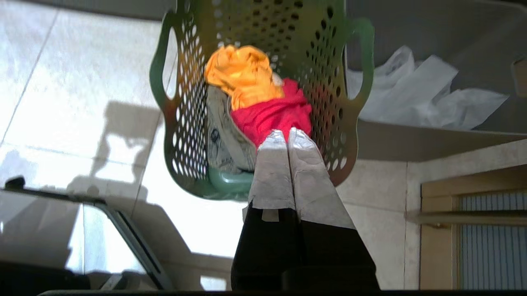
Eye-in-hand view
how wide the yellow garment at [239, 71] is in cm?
12.9

